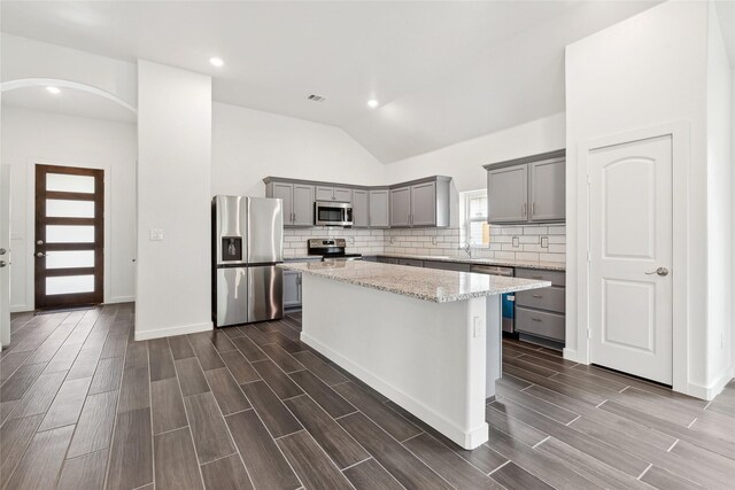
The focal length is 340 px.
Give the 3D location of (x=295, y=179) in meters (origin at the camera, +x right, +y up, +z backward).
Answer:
(-1.19, 1.08, -5.64)

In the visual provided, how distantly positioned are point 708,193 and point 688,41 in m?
1.15

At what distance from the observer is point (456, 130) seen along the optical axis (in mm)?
5203

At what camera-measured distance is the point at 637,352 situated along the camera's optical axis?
284 centimetres

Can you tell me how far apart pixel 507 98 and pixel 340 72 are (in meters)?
2.10

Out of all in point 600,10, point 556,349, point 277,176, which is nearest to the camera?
point 600,10

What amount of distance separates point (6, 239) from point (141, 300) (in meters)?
1.44

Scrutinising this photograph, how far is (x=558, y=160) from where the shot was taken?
3703 mm

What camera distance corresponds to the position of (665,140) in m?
2.66

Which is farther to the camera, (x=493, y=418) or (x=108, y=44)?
(x=108, y=44)

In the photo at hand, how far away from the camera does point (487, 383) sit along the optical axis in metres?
2.42

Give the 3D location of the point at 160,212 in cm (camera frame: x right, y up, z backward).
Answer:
(-243, 38, -399)

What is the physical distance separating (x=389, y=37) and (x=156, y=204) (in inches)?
126

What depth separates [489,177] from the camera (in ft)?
14.7

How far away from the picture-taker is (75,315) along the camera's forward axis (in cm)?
502

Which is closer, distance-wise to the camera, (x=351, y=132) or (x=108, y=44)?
(x=108, y=44)

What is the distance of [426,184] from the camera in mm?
5578

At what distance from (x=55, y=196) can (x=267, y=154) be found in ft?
11.4

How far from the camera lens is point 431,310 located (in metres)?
2.13

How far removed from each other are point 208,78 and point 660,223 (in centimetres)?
499

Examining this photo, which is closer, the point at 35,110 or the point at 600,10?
the point at 600,10

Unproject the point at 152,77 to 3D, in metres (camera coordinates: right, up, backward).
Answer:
(-2.50, 1.94, -3.95)

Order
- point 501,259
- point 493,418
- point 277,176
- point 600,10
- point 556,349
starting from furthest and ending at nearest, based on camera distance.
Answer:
point 277,176
point 501,259
point 556,349
point 600,10
point 493,418
